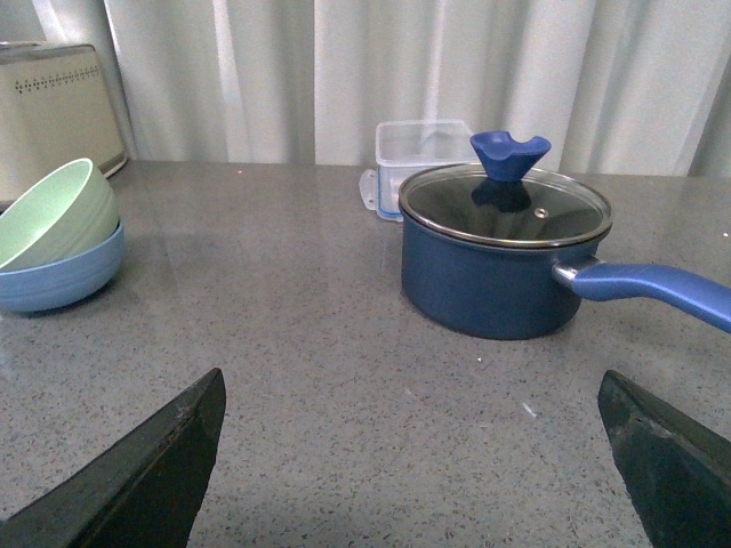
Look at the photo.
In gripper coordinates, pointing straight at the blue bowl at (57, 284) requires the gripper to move down.
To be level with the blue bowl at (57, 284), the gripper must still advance 23.2 centimetres.
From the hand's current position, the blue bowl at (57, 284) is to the left.
